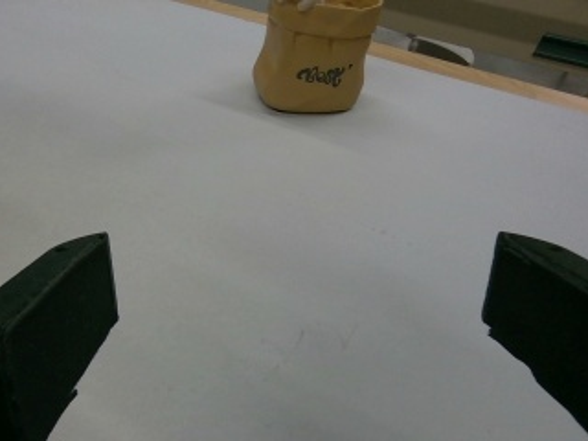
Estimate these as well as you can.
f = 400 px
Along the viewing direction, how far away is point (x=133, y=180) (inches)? around 8.8 in
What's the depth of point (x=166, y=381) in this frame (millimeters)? around 148 mm
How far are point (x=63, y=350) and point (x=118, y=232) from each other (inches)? around 5.4 in
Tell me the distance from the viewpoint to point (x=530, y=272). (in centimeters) around 8.2 cm
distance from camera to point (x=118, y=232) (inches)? around 7.7 in
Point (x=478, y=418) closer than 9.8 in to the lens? yes
